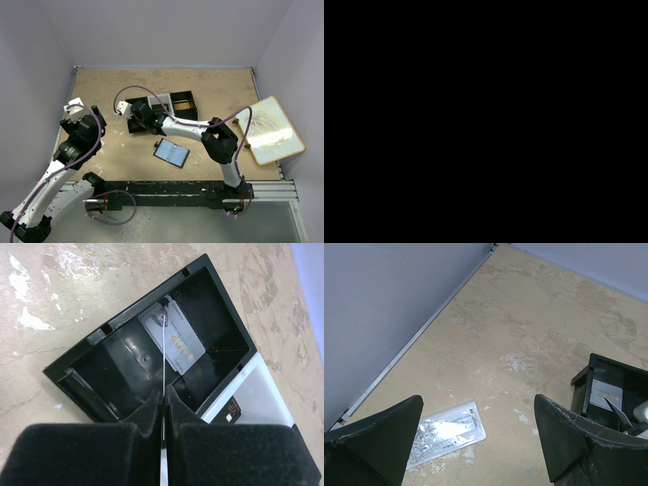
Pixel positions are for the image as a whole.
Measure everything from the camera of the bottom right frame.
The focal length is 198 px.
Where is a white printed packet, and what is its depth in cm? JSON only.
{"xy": [445, 432], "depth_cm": 36.6}
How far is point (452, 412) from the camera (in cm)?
38.0
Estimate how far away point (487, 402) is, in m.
0.397
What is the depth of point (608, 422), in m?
0.388
